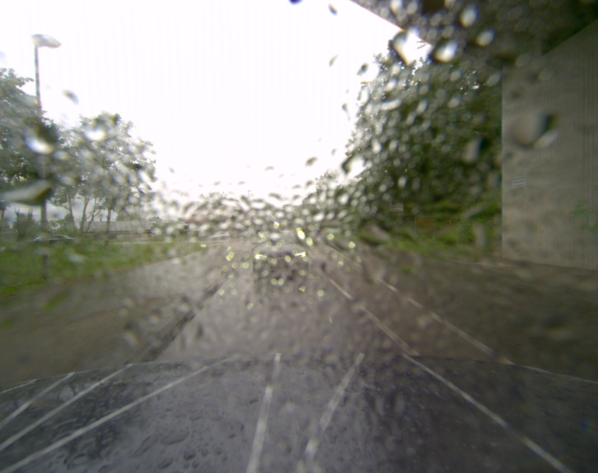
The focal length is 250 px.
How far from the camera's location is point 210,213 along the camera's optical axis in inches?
1944

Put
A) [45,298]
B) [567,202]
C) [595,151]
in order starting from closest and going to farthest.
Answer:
[45,298] < [595,151] < [567,202]

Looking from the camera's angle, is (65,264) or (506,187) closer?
(65,264)

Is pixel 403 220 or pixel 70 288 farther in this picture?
pixel 403 220

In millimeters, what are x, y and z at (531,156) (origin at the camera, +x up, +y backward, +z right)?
(2649, -8760, 7590)

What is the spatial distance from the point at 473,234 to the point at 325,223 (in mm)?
34475

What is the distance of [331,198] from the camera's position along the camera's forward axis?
4100 cm

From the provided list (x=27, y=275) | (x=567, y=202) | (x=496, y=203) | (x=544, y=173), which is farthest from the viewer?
(x=496, y=203)

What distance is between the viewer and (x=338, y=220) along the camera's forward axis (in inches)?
1490

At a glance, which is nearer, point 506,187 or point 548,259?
point 548,259

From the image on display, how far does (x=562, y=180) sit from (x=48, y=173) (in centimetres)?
2038

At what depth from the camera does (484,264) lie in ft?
30.6

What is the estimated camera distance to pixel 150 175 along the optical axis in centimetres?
1724

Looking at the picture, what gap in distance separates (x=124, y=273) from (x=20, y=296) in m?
3.21

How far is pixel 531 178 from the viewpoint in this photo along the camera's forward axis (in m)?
8.76

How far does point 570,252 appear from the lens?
7.75 m

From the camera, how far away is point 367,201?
2264 centimetres

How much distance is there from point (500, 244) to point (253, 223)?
44172 millimetres

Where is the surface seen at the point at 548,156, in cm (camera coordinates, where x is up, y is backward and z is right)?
(250, -827, 764)

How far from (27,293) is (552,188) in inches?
578

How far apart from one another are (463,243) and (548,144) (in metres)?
5.83

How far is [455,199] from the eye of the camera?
70.7 feet

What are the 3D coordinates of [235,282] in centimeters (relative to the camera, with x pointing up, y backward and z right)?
(-142, -769, -203)
